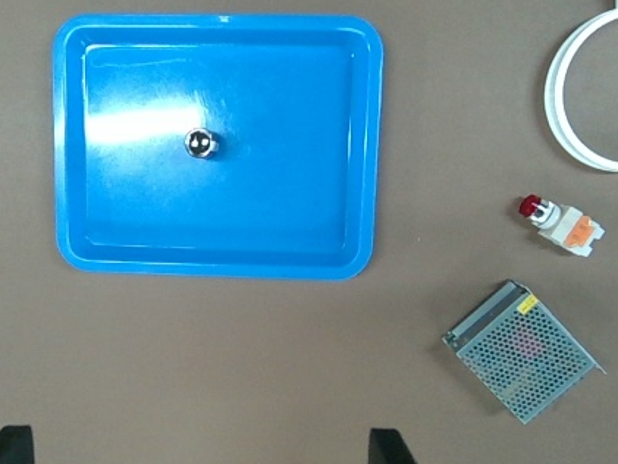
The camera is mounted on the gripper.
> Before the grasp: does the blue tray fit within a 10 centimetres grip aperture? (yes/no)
No.
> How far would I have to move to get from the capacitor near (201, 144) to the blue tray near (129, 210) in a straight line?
My estimate is 12.0 centimetres.
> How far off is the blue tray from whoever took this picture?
Roughly 62.6 centimetres.
